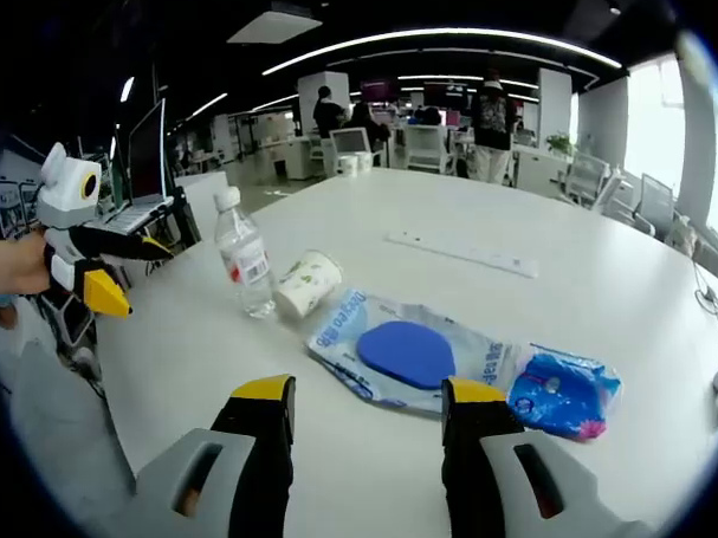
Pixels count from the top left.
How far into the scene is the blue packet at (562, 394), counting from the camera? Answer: ~16.7cm.
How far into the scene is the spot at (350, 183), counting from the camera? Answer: ~86.5cm.
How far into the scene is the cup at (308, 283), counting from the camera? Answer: ~30.6cm.
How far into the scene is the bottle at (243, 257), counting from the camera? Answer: ~27.3cm.
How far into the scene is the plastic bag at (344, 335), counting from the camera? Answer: ~28.1cm.
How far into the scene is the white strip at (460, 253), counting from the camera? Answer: ~42.7cm.
